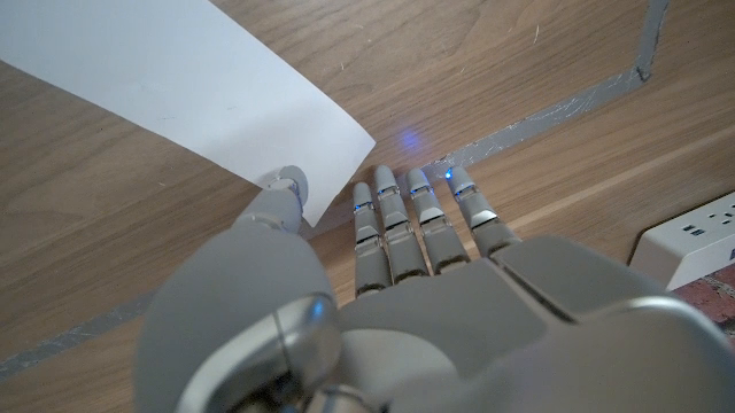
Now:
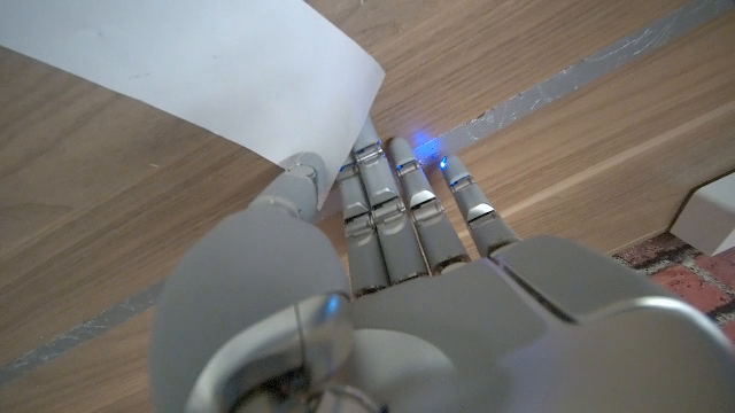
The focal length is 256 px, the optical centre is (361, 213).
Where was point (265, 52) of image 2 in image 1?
[264, 100]
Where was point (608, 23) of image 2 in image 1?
[541, 92]
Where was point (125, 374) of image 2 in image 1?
[101, 388]
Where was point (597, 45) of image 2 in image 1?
[535, 108]
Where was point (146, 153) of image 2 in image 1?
[156, 173]
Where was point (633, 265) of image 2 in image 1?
hidden
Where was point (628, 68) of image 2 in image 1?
[564, 126]
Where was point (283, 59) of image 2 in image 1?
[278, 105]
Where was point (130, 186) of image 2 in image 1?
[138, 201]
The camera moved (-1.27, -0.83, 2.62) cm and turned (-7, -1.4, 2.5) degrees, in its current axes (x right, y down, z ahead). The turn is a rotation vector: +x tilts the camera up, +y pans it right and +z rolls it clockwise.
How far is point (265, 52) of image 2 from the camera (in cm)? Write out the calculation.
Match in image 1: (264, 100)
Lens distortion: small, but non-square pixels can throw off triangulation
Estimated depth ≈ 13.2 cm
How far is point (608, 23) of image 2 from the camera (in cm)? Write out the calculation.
Match in image 1: (541, 92)
Lens distortion: small, but non-square pixels can throw off triangulation
Estimated depth ≈ 16.5 cm
